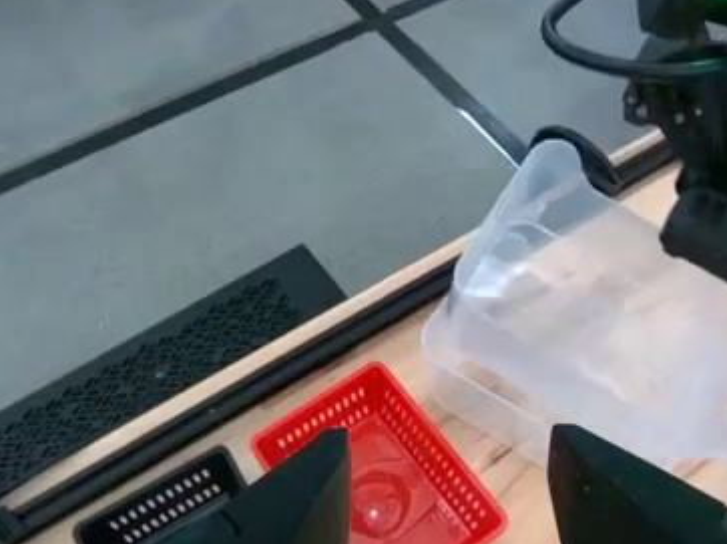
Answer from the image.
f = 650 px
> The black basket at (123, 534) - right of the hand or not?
Nope.
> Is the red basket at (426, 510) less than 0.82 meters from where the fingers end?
Yep.
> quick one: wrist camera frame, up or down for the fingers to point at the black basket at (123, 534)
Down.
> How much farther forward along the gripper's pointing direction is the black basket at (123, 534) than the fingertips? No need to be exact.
0.30 meters.
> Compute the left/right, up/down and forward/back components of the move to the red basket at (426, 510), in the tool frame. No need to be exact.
Right 0.02 meters, then down 0.23 meters, then forward 0.32 meters.
